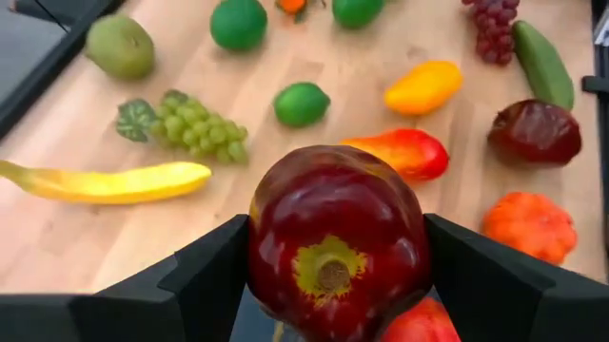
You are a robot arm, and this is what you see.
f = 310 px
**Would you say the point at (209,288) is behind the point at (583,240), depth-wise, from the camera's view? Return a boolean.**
false

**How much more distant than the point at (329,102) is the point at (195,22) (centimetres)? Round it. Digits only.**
9

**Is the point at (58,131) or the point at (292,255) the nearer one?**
point at (292,255)

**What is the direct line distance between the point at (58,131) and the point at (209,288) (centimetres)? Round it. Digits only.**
45

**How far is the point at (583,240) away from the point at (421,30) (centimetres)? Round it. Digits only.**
35

